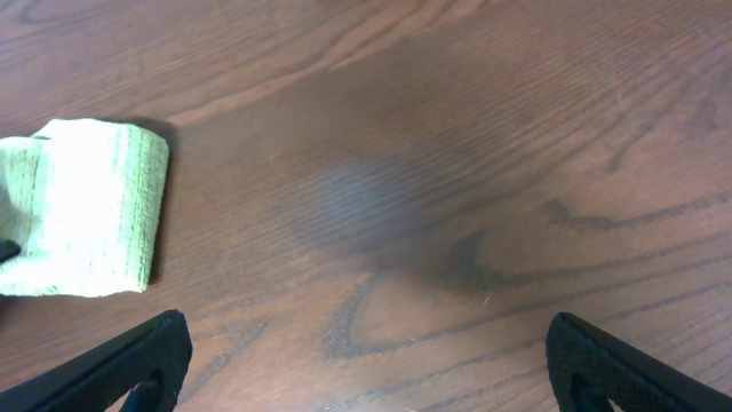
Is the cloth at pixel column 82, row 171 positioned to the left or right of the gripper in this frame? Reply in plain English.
The cloth at pixel column 82, row 171 lies to the gripper's left.
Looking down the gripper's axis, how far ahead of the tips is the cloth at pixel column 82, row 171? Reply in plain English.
Moving straight along its axis, the tool tip reaches the level of the cloth at pixel column 82, row 171 after 7.3 inches.
